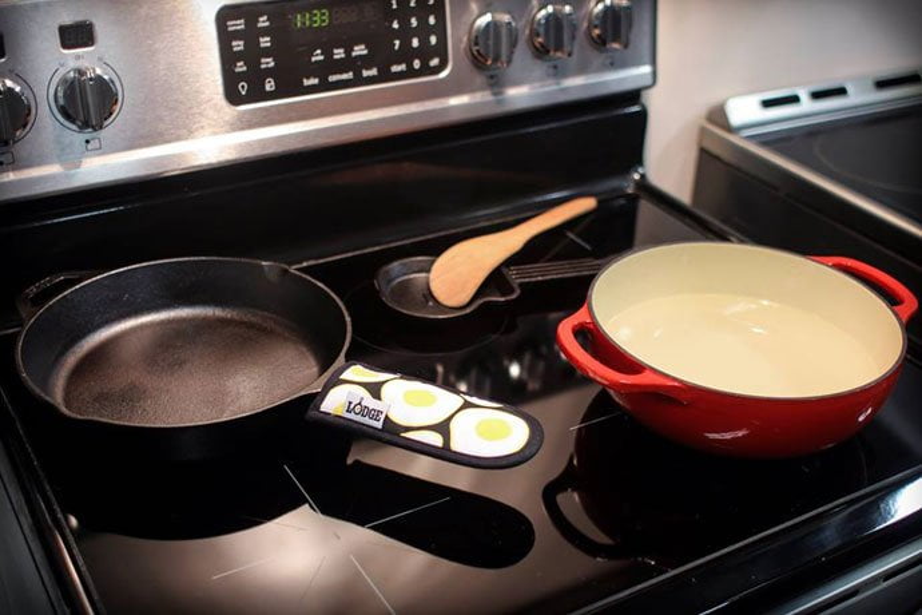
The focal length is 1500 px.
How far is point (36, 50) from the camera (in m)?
1.254
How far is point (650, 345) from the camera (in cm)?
128.7
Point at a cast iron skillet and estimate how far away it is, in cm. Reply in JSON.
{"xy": [182, 349], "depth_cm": 130.3}
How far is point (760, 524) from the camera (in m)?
1.150
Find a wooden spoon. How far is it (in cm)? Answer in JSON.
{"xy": [492, 253], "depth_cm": 142.5}
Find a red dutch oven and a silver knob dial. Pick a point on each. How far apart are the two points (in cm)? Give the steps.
Red dutch oven: at (742, 345), depth ≈ 130.0 cm
Silver knob dial: at (87, 98), depth ≈ 127.6 cm
Gap in the image plane ≈ 59.9 cm
Depth gap = 130.0 - 127.6 = 2.4 cm
Total distance = √(gap in the image plane² + depth gap²) = √(59.9² + 2.4²) = 59.9 cm
